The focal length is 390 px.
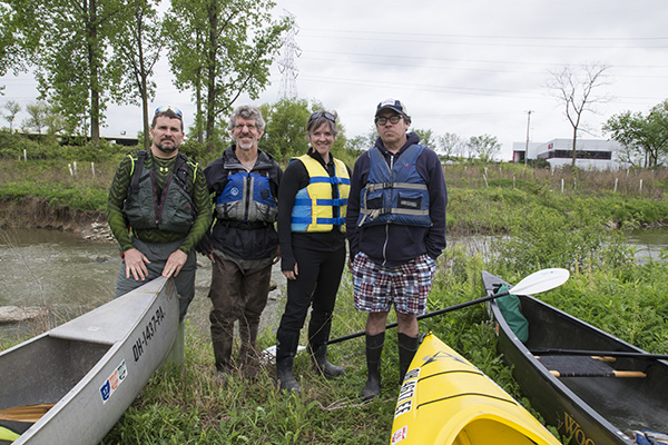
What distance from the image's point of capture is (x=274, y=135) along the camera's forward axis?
32344mm

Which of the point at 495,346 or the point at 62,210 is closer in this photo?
the point at 495,346

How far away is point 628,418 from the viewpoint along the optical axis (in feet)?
8.16

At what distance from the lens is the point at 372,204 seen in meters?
2.38

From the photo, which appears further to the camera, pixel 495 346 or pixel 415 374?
pixel 495 346

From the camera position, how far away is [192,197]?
2648 mm

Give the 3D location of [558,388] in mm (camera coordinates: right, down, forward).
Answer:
(1175, 872, 2051)

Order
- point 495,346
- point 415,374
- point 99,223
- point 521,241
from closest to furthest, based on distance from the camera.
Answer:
point 415,374
point 495,346
point 521,241
point 99,223

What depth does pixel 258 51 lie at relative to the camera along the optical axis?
57.4 feet

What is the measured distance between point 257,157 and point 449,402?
190 cm

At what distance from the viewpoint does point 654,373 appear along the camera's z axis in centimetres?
243

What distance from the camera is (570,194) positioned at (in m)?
15.8

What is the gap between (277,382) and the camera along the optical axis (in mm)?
2600

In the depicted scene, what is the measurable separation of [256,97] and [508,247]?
1516cm

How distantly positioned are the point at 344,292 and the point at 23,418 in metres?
4.05

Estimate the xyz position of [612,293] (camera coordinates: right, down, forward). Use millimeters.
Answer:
(2766, 701, 3883)

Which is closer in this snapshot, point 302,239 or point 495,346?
point 302,239

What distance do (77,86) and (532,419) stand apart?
19878 millimetres

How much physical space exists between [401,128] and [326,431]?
1.88 meters

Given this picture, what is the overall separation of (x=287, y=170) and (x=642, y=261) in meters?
7.13

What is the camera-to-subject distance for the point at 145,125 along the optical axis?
61.2 feet

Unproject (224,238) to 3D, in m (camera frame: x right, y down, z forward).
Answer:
(-0.73, 0.11, 2.61)

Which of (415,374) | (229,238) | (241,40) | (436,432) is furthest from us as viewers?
(241,40)
